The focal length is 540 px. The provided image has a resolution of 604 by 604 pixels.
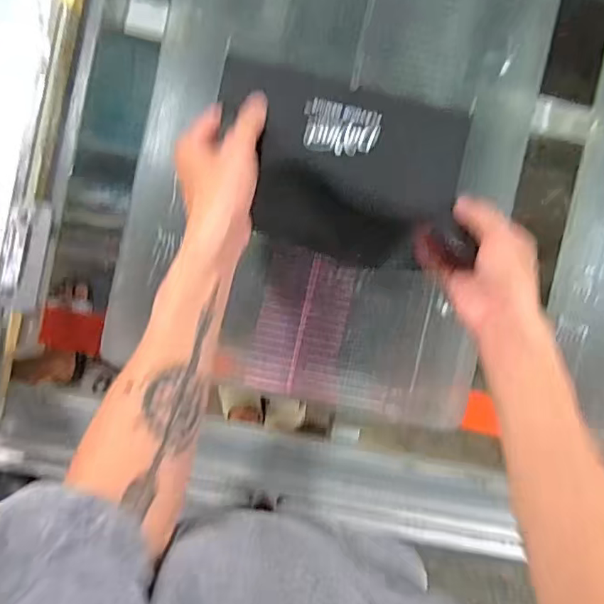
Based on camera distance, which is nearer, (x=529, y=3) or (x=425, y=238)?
(x=425, y=238)

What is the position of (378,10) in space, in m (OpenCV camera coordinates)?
(0.091, -0.348, 0.638)

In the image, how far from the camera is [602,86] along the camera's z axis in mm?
664

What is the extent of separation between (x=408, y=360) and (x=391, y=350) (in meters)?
0.02

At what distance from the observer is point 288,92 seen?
2.060 feet

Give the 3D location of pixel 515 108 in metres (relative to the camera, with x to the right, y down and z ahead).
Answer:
(0.258, -0.234, 0.649)

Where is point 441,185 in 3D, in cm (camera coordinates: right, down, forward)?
(16.9, -14.1, 64.8)

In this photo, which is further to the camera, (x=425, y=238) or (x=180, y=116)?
(x=180, y=116)

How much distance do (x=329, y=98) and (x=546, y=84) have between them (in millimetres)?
285

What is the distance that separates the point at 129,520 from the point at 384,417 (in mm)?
381

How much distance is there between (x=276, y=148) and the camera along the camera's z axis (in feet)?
2.04

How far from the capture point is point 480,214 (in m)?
0.47

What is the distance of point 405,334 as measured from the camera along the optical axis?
0.66 m

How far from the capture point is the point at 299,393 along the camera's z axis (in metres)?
0.65

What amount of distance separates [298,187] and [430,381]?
285mm

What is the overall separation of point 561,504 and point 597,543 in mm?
33

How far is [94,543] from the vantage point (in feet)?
1.09

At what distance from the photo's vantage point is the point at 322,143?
2.086 feet

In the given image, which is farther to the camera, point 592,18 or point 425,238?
point 592,18

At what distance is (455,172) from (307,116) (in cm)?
19.0

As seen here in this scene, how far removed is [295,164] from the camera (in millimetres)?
629
